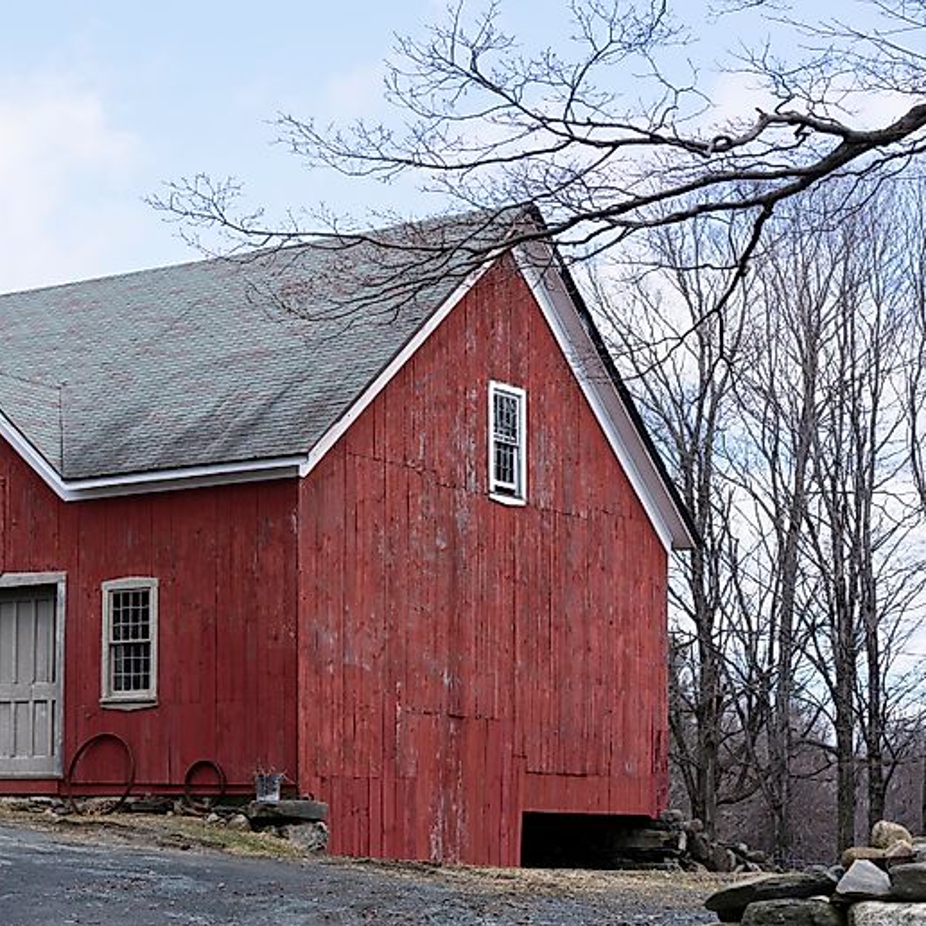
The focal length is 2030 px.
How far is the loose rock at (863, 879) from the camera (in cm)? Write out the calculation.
Opposite edges: (835, 886), (891, 886)
True size ~ 22.1 cm
Apparent size = 891 - 835 = 56 px
Depth = focal length * true size / apparent size = 2030 * 22.1 / 56 = 801.1 cm
